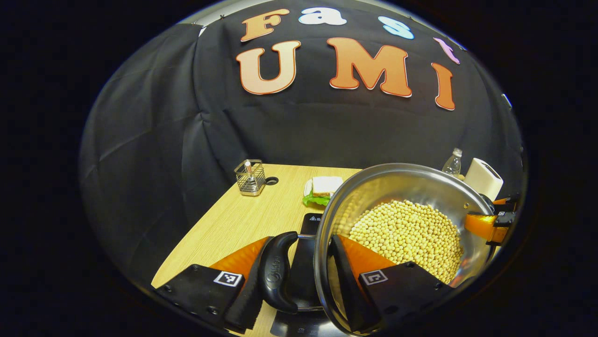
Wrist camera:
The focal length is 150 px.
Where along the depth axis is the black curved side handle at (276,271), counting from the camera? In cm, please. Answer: 7.8 cm
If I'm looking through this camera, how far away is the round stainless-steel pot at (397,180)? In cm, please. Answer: 19.4 cm
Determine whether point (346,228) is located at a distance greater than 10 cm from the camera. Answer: Yes
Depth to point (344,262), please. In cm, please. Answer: 8.4 cm
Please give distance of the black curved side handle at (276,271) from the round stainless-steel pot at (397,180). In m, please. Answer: 0.213 m
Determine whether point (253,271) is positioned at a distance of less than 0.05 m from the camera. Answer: No
